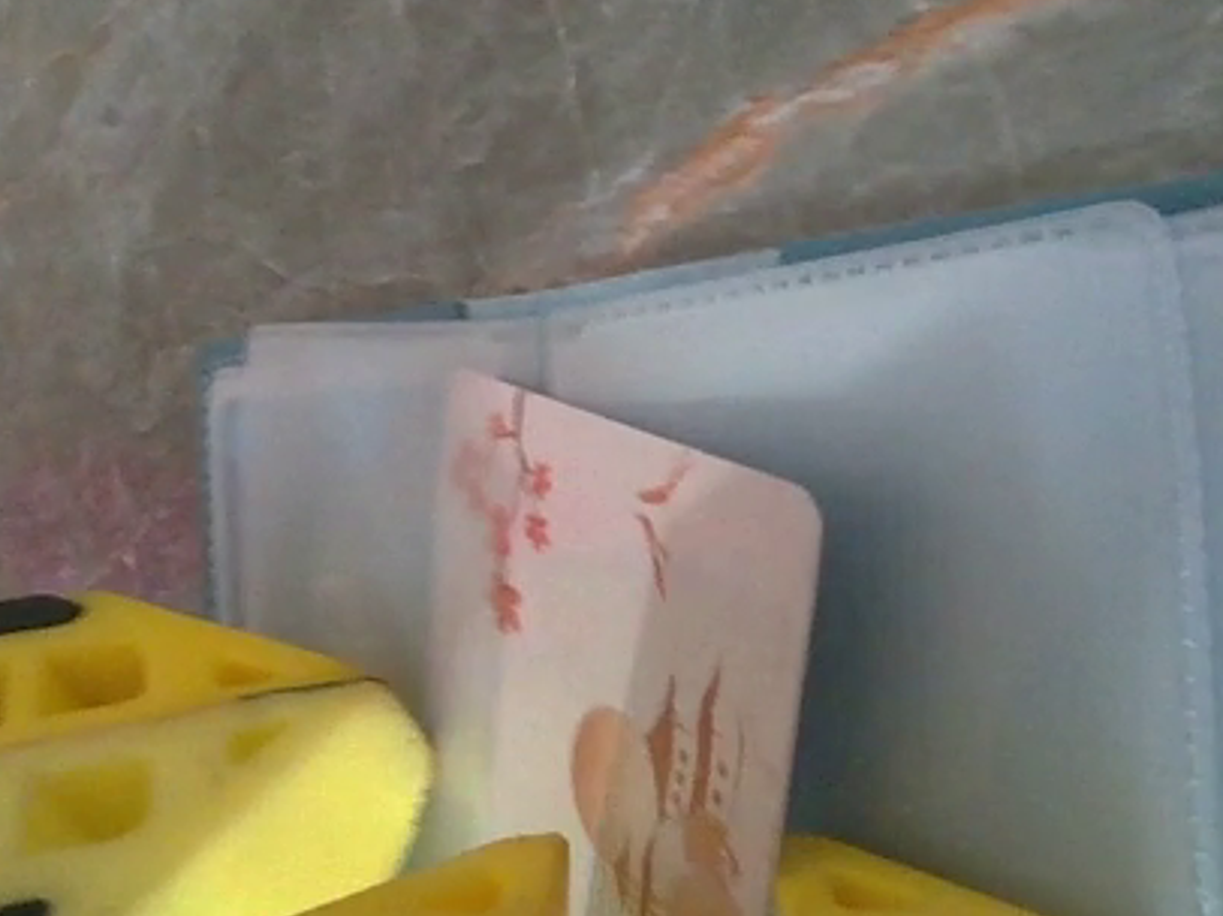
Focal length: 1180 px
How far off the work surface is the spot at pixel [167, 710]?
3.2 cm
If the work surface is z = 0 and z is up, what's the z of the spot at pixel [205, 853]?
3.6 cm
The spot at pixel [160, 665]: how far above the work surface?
2.9 cm
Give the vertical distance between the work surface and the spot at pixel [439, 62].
0.0 cm
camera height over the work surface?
8.1 cm
